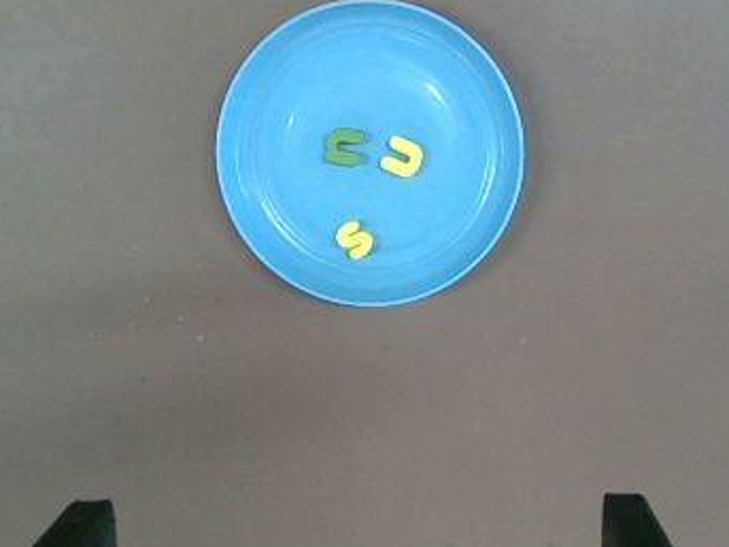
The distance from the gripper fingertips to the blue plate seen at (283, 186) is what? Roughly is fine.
0.40 meters
